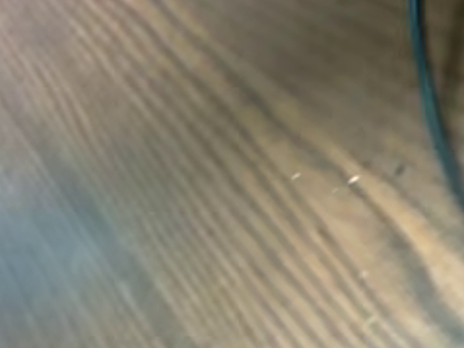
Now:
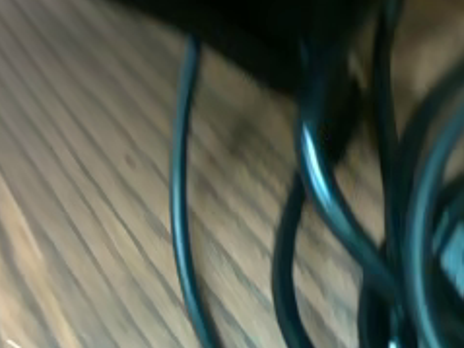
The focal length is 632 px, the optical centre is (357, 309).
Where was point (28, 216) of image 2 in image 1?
[275, 79]
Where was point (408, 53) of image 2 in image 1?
out of view
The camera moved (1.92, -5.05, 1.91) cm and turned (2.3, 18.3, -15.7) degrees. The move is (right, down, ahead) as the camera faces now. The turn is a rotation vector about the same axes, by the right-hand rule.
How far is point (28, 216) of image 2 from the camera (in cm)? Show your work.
Same point in image 1: (275, 79)
Lens distortion: small
Without the rotation = (275, 79) rotated by (-2.3, -18.3, 15.7) degrees = (129, 47)
Parallax in y = 47 - 216 = -169 px
Pixels from centre = 47 - 309 = -262 px
Depth = (focal length * move down - pixels from centre * move ahead) / parallax = (632 * (-5.05) - (-262) * 1.91) / (-169) = (-3191.6 - (-500.42)) / (-169) = -2691.18 / (-169) = 15.9 cm
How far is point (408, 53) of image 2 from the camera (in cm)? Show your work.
Same point in image 1: out of view, so can't triangulate
Depth: about 15.4 cm
